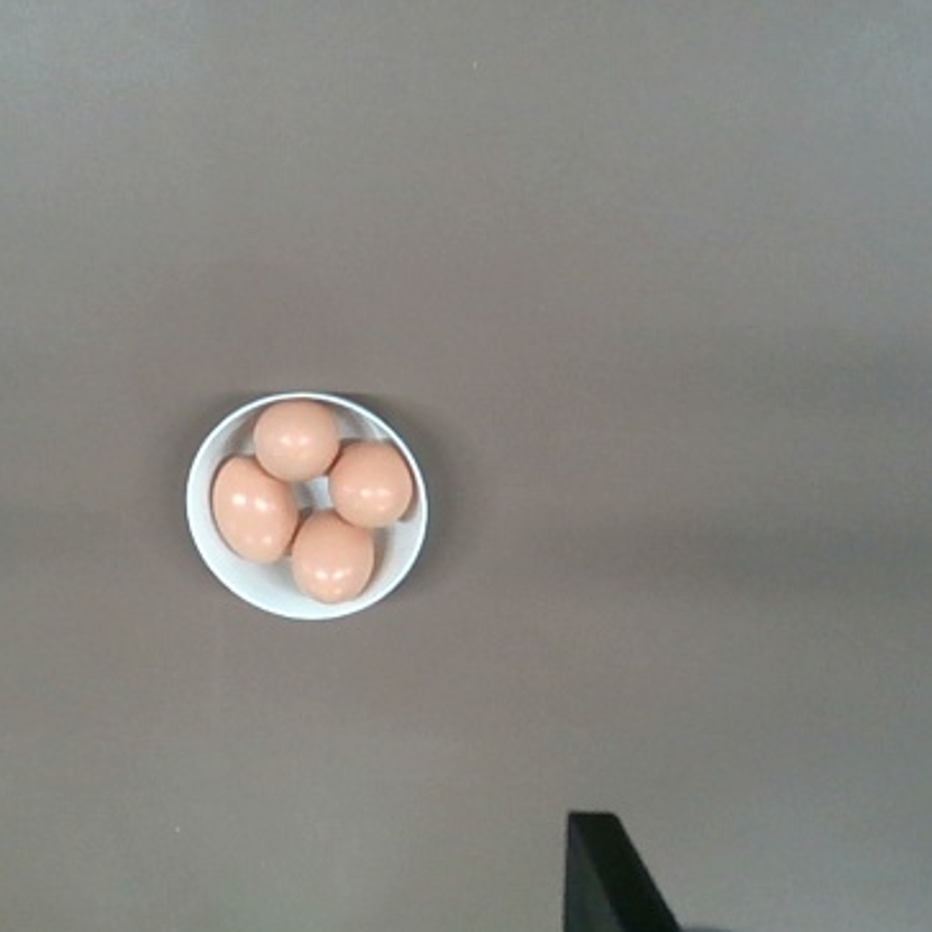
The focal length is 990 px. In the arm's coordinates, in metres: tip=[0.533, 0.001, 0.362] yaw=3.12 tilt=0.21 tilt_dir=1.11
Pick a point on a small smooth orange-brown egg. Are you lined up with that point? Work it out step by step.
Small smooth orange-brown egg: pixel (295, 436)
Going straight down, the gripper lands at: (385, 373)
Offset right in the image ≈ -0.041 m
Offset up in the image ≈ -0.020 m
Image right, in the arm's axes = (cos(yaw), sin(yaw)) = (cos(3.12), sin(3.12)) = (-1.000, 0.022)
Image up, in the arm's axes = (-sin(yaw), cos(yaw)) = (-0.022, -1.000)
Move = offset right · image right + offset up · image up = -0.041 · (-1.000, 0.022) + (-0.020) · (-0.022, -1.000) = (0.041, 0.019) m
Target = tip + move = (0.533, 0.001) + (0.041, 0.019) = (0.574, 0.020) m
Length of the move = √(0.041² + 0.019²) = 0.045 m
Lined up (within 0.02 m)? 0.045 ≥ 0.02, so no
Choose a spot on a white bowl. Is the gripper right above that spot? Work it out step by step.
White bowl: pixel (267, 585)
Going straight down, the gripper lands at: (385, 373)
Offset right in the image ≈ -0.060 m
Offset up in the image ≈ -0.106 m
Image right, in the arm's axes = (cos(yaw), sin(yaw)) = (cos(3.12), sin(3.12)) = (-1.000, 0.022)
Image up, in the arm's axes = (-sin(yaw), cos(yaw)) = (-0.022, -1.000)
Move = offset right · image right + offset up · image up = -0.060 · (-1.000, 0.022) + (-0.106) · (-0.022, -1.000) = (0.062, 0.105) m
Target = tip + move = (0.533, 0.001) + (0.062, 0.105) = (0.595, 0.106) m
Length of the move = √(0.062² + 0.105²) = 0.122 m
Lined up (within 0.02 m)? 0.122 ≥ 0.02, so no
